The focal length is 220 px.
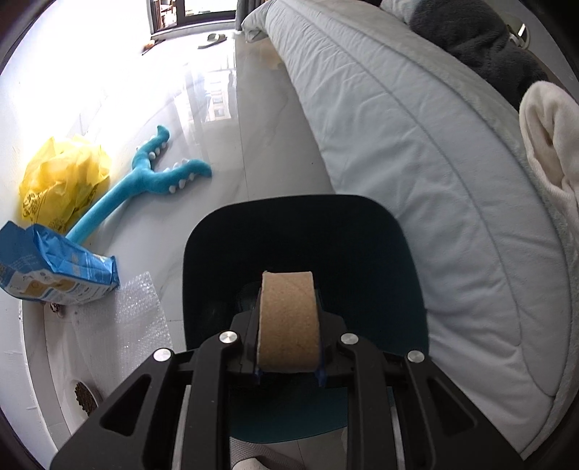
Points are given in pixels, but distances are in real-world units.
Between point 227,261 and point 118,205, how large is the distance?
0.472 meters

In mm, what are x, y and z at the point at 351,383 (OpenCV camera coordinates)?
(23, 52, 66)

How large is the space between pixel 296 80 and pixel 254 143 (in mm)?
242

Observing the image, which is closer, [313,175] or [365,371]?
[365,371]

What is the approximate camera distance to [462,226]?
13.9cm

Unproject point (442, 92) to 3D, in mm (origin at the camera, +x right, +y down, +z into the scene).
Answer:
(143, -136, 133)

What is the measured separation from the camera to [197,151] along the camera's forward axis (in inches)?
22.45

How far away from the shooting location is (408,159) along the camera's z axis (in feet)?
0.600

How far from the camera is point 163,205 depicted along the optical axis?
19.44 inches

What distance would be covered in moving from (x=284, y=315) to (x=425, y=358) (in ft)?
0.184

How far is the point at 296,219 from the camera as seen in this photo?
0.215 m

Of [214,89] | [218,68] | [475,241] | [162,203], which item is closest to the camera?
[475,241]

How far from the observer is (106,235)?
0.440 meters

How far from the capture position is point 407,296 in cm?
21.1

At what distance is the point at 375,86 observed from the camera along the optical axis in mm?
202

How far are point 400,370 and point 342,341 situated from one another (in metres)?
0.026

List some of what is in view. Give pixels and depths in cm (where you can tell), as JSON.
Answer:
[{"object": "dark bin", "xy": [380, 231], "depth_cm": 22.7}, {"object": "brown cardboard roll", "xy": [287, 321], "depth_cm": 7.5}, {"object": "blue snack packet", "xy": [54, 267]}, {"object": "blue plush toy", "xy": [144, 180], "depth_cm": 46.8}, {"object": "yellow plastic bag", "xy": [61, 184]}, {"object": "pale grey bed", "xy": [415, 126], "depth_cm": 16.8}]

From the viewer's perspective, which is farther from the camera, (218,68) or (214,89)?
(218,68)
